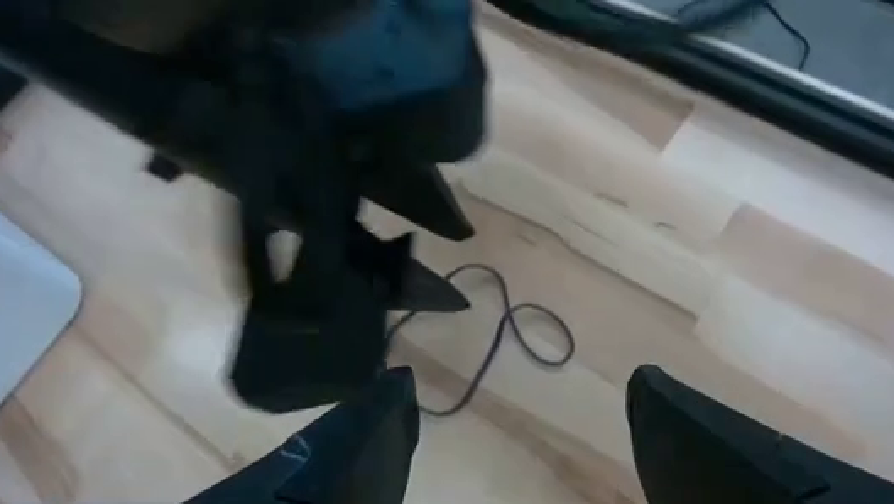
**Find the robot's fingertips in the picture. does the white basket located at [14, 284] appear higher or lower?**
higher

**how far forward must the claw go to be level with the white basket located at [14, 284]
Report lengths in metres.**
0.201 metres

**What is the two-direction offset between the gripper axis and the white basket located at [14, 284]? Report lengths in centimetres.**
left: 27.8 centimetres / down: 4.6 centimetres

